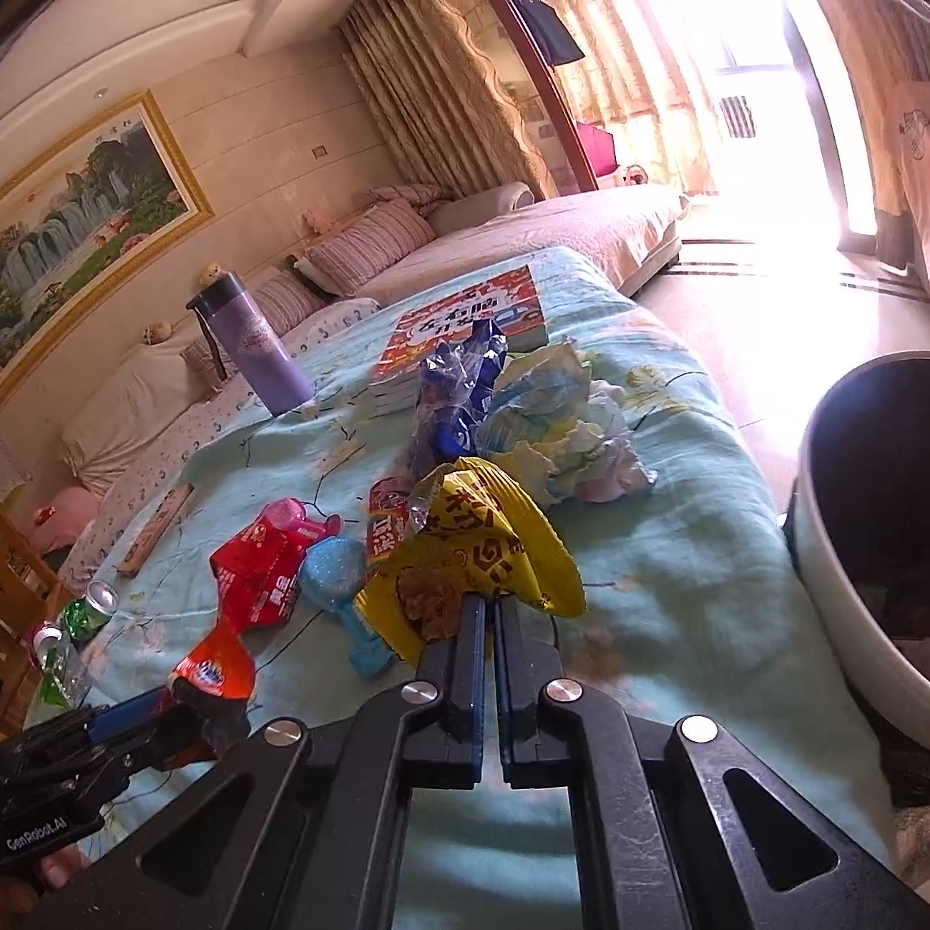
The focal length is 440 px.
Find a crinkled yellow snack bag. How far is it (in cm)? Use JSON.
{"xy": [486, 541], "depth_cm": 12.6}
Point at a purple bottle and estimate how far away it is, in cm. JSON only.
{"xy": [228, 311], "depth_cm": 41.2}
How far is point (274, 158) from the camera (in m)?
1.84
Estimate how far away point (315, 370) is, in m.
0.59
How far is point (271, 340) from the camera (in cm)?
45.7
